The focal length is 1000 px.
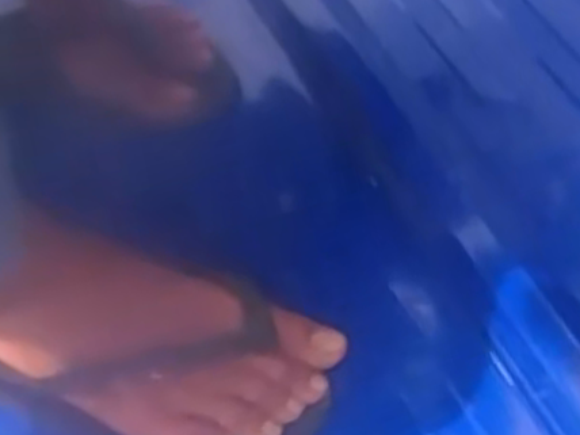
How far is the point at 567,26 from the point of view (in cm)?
66.4

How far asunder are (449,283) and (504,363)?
6.0 centimetres

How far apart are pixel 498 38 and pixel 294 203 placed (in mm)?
181

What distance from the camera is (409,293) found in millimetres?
583

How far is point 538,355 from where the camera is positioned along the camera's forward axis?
52.2 centimetres

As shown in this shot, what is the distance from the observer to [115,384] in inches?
21.64

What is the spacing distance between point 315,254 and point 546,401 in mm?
176

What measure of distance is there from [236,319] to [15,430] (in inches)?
5.11

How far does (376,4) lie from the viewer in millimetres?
711

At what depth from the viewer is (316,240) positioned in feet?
2.056

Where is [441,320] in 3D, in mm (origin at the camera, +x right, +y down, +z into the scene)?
(86, 59, 568)

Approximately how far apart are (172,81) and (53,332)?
0.209 m

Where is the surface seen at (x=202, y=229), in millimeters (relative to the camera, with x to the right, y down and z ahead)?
(-51, 7, 646)

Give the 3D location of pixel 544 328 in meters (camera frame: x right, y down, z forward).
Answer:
(0.136, 0.061, 0.526)

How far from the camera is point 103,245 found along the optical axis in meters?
0.570

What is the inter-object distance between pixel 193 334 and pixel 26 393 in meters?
0.087

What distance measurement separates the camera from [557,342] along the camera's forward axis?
20.49 inches

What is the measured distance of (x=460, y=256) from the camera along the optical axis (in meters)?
0.568
